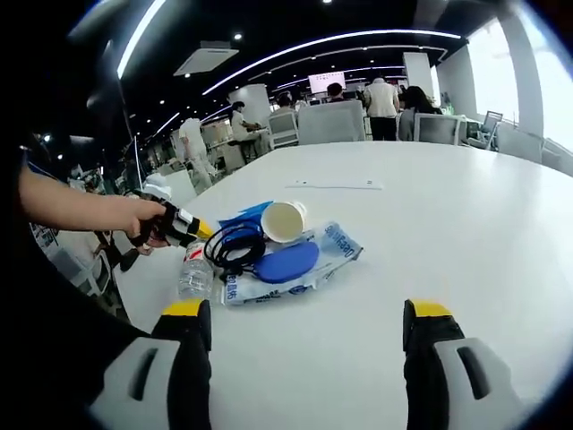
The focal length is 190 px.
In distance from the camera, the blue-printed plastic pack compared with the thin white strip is closer.
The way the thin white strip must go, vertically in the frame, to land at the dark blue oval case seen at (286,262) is down.
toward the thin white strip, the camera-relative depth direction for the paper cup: farther
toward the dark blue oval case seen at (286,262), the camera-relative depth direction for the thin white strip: closer
